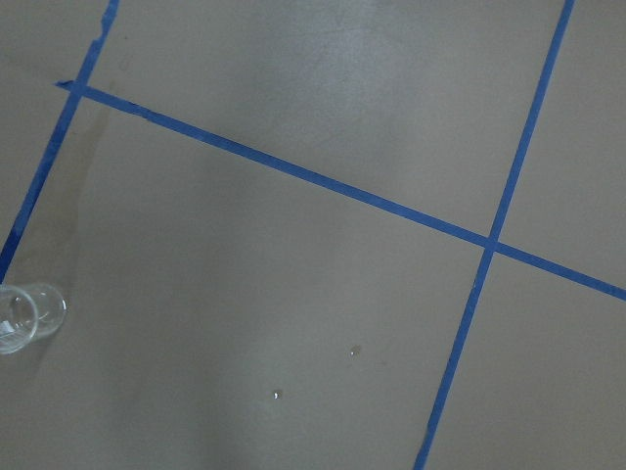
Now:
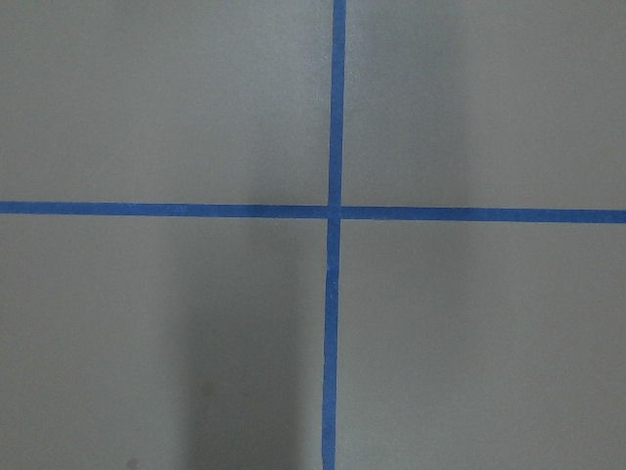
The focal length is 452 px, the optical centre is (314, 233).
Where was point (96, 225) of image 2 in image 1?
[303, 188]
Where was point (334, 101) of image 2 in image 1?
[516, 159]
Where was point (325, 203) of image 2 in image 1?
[487, 235]
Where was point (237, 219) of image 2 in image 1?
[417, 224]
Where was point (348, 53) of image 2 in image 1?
[538, 126]
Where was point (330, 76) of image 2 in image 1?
[519, 138]
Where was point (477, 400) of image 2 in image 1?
[546, 415]
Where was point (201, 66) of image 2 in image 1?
[426, 90]
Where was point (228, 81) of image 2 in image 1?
[443, 111]
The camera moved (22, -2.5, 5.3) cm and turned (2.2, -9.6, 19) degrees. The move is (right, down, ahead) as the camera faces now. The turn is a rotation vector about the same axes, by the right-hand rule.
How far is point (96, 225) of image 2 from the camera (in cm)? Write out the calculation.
Same point in image 1: (303, 188)
Lens distortion: small
With the camera's turn undone = (303, 188) rotated by (-2.2, 9.6, -19) degrees = (366, 198)
Disparity in x = 366 - 96 = 270 px
Pixels from centre = 366 - 314 = 52 px
Depth = (focal length · move right - pixels from centre · move ahead) / disparity = (452 · 22 - 52 · 5.3) / 270 = (9944 - 275.6) / 270 = 9668.4 / 270 = 35.8 cm
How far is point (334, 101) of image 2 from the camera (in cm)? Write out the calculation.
Same point in image 1: (516, 159)
Lens distortion: small
With the camera's turn undone = (516, 159) rotated by (-2.2, 9.6, -19) degrees = (575, 91)
Disparity in x = 575 - 334 = 241 px
Pixels from centre = 575 - 314 = 261 px
Depth = (focal length · move right - pixels from centre · move ahead) / disparity = (452 · 22 - 261 · 5.3) / 241 = (9944 - 1383.3) / 241 = 8560.7 / 241 = 35.5 cm
